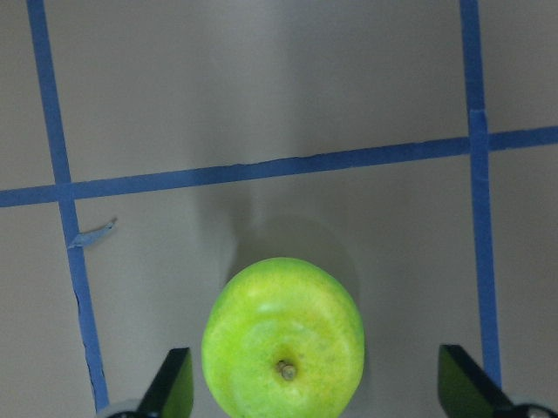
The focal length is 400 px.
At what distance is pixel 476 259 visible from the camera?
20.6cm

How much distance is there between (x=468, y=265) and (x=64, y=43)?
232mm

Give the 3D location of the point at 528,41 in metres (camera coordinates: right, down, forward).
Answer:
(0.117, -0.080, 0.190)

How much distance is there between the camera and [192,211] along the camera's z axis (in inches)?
8.30

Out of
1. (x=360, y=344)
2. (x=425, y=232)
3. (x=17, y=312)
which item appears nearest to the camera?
(x=360, y=344)

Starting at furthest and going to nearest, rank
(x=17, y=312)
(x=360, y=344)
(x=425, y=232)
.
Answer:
(x=17, y=312) > (x=425, y=232) > (x=360, y=344)

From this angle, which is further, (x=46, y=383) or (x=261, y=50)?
(x=46, y=383)

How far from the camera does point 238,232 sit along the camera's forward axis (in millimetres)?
211

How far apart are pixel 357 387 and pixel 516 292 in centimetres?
9.7

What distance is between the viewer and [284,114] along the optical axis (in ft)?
0.661

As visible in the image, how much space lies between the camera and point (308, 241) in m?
0.210

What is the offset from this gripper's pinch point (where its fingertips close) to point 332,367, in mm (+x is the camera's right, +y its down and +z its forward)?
(10, 10, 14)

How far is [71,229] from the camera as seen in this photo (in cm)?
21.8

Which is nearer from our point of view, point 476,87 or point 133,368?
point 476,87

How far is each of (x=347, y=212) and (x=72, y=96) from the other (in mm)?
152

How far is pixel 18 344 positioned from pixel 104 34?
6.96 inches

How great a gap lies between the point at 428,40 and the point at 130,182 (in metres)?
0.164

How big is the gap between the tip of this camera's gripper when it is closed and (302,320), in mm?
16

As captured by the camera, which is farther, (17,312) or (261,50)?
(17,312)

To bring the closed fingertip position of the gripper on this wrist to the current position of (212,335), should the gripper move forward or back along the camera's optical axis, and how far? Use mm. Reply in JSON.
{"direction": "forward", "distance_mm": 22}

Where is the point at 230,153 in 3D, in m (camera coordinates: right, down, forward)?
(-0.026, -0.029, 0.206)

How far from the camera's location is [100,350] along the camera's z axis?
22.7 cm

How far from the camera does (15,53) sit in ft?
0.673

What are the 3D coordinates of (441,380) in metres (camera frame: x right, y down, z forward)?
(0.057, 0.060, 0.143)

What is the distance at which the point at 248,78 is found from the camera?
0.200 meters

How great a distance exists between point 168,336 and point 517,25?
236 mm

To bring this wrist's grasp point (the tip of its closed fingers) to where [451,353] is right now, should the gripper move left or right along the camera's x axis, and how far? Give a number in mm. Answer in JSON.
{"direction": "right", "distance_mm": 45}
